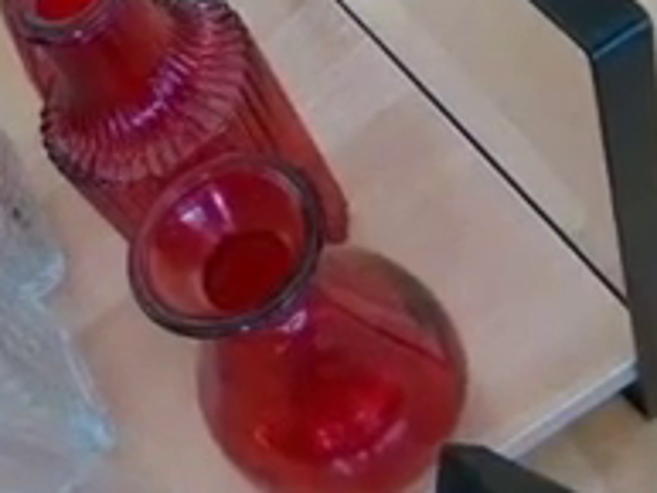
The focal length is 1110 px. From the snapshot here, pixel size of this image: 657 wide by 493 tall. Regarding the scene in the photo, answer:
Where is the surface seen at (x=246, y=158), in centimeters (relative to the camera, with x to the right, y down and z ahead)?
(-1.8, -1.9, 24.2)

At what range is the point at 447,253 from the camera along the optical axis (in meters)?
0.337

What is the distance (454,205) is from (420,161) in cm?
1.9

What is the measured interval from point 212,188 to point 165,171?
26 millimetres

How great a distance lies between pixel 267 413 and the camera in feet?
0.900

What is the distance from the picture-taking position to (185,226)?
0.788ft

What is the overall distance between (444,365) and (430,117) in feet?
0.308

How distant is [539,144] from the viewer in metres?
0.397

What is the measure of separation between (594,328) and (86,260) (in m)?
0.163

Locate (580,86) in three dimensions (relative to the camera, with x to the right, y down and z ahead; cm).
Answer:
(8.1, -5.3, 40.2)

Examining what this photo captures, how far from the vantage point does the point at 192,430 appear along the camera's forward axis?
33.3cm

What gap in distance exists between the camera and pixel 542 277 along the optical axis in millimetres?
325

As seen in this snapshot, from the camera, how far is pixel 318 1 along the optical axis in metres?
0.391

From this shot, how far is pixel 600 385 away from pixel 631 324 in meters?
0.018

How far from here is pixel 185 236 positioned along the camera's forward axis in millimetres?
240

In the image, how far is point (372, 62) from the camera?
374 mm

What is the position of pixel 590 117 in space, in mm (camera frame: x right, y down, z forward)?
(84, -42, 396)

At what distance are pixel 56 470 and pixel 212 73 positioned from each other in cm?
13.3
